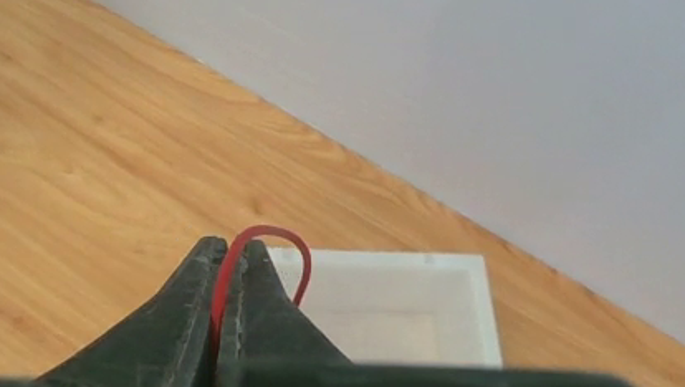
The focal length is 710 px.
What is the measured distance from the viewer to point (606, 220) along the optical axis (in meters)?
0.50

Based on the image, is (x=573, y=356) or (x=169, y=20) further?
(x=169, y=20)

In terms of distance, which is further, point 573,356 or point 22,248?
point 573,356

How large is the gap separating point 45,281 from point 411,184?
0.941ft

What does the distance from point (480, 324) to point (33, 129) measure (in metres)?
0.37

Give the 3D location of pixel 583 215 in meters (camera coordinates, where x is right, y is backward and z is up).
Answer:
(0.159, -0.503, -0.014)

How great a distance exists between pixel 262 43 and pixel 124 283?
0.21 metres

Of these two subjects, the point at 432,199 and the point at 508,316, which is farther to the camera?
the point at 432,199

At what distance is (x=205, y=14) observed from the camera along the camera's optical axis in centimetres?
55.1

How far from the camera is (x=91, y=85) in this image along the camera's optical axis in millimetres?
571

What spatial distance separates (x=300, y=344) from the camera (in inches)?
3.47

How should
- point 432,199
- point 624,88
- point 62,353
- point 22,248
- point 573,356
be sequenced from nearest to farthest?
1. point 624,88
2. point 62,353
3. point 22,248
4. point 573,356
5. point 432,199

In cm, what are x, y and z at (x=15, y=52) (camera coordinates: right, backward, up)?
(-28.1, -57.4, 12.1)

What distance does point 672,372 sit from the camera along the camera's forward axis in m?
0.53

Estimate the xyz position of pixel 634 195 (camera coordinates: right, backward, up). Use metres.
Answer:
(0.178, -0.467, -0.001)

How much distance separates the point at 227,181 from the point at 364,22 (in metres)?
0.17

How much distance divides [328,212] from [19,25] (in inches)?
12.59

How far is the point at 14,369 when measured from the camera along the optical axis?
17.57 inches

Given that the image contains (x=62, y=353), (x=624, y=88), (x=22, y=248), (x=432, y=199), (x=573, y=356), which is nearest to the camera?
(x=624, y=88)

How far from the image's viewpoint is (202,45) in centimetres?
58.2

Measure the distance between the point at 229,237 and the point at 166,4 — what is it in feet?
0.67

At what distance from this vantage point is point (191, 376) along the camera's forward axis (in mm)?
79

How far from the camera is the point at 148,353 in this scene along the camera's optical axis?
0.273 ft
